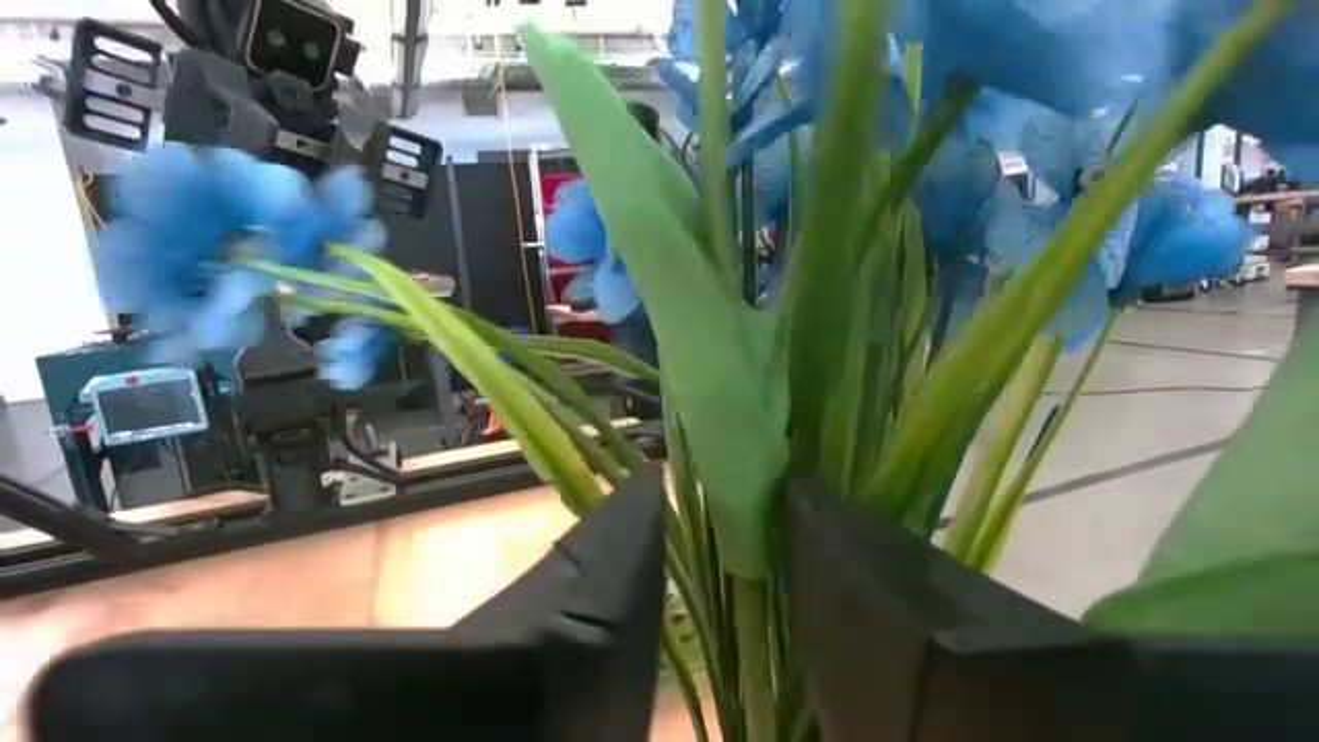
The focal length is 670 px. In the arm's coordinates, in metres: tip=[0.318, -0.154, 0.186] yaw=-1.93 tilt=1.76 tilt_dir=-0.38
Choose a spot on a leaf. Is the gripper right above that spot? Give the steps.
Leaf: pixel (726, 382)
Spot straight below the gripper: (723, 487)
Offset right in the image ≈ 0.001 m
Offset up in the image ≈ 0.000 m
Image right, in the arm's axes = (cos(yaw), sin(yaw)) = (cos(-1.93), sin(-1.93)) = (-0.352, -0.936)
Image up, in the arm's axes = (-sin(yaw), cos(yaw)) = (0.936, -0.352)
Move = offset right × image right + offset up × image up = 0.001 × (-0.352, -0.936) + 0.000 × (0.936, -0.352) = (0.000, -0.001) m
New position = tip + move = (0.318, -0.154) + (0.000, -0.001) = (0.318, -0.155) m
Length of the move = √(0.000² + (-0.001)²) = 0.001 m
Lined up (within 0.02 m)? 0.001 < 0.02, so yes
